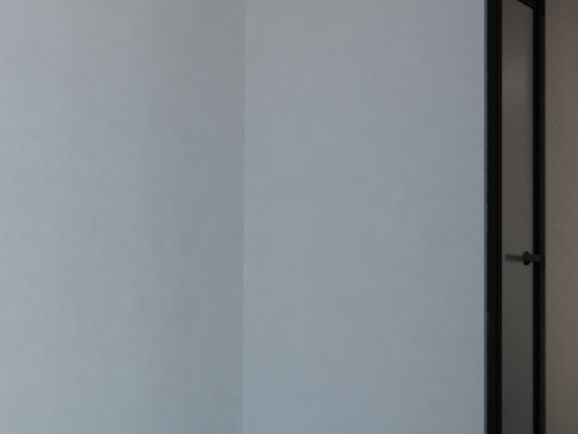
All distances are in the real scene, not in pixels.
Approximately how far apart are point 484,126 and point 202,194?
838 mm

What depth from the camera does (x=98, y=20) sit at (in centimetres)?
309

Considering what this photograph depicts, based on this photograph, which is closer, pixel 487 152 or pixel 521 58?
pixel 487 152

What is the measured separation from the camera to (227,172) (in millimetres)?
3698

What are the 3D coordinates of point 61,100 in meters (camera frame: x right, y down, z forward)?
(-0.53, -0.27, 2.93)

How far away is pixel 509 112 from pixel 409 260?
61.8 inches

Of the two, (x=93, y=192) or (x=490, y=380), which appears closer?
(x=93, y=192)

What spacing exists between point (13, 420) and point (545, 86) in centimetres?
313

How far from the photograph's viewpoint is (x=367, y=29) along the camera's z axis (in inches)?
145

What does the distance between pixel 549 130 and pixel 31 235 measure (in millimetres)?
2940

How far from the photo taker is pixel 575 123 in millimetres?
5444

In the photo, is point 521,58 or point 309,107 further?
point 521,58

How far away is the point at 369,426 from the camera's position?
3.57 m

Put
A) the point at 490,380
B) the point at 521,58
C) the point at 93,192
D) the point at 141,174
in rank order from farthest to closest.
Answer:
1. the point at 521,58
2. the point at 490,380
3. the point at 141,174
4. the point at 93,192

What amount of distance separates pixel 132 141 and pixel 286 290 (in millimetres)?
767

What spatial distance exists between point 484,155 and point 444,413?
0.76 m

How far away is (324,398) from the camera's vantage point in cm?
364

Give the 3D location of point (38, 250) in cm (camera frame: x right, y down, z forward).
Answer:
(-56, 8, 282)

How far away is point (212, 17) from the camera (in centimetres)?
364

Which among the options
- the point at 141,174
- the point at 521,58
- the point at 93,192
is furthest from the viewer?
the point at 521,58

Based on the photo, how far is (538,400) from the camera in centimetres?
505

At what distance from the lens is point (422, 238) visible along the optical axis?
3550mm

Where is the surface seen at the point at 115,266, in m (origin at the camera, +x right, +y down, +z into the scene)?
(-0.43, 0.13, 3.11)
